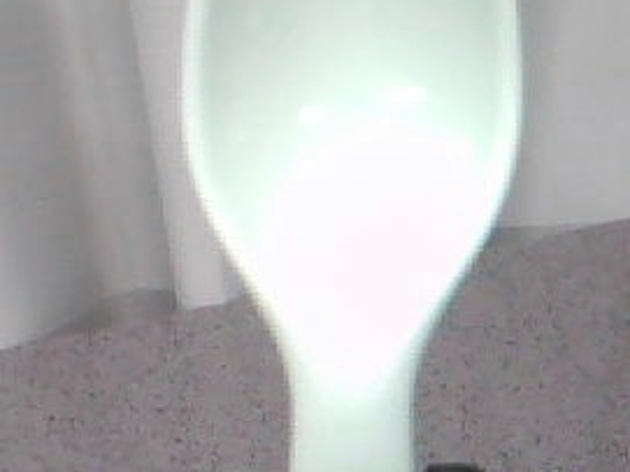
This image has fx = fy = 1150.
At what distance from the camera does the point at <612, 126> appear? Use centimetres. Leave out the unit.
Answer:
70.5
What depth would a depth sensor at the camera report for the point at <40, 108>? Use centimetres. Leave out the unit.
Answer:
63.3
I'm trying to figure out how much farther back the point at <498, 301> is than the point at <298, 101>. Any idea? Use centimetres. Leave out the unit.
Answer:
54.4
